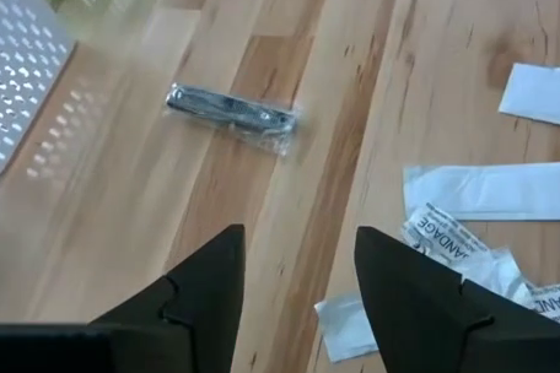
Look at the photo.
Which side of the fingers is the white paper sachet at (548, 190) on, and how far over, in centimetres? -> 12.1 centimetres to the right
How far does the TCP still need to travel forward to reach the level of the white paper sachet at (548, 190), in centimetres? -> 7.5 centimetres
